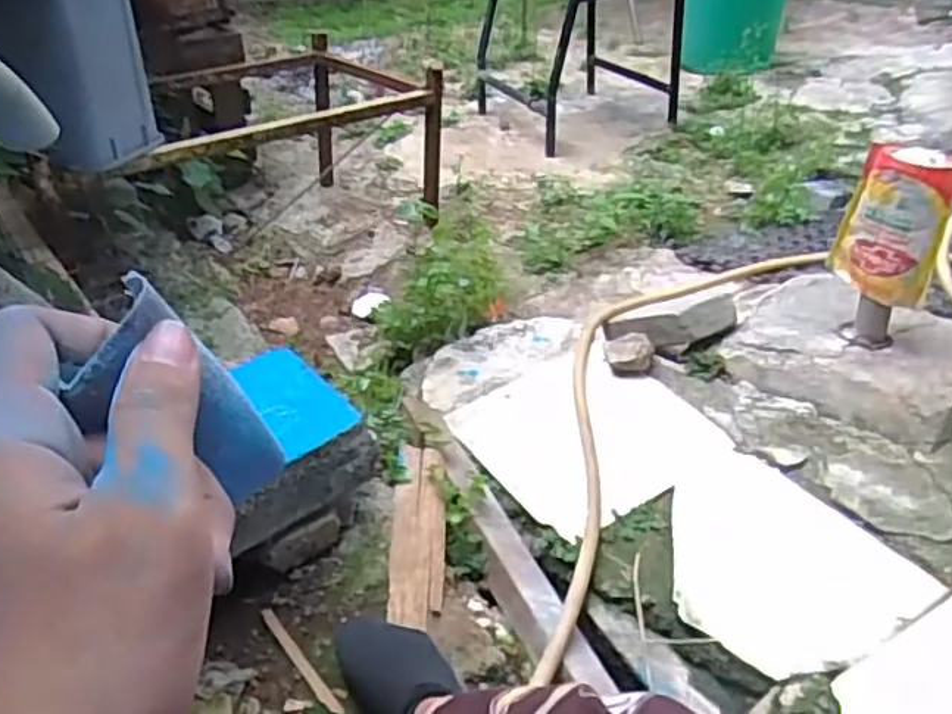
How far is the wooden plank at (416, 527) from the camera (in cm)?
97.5
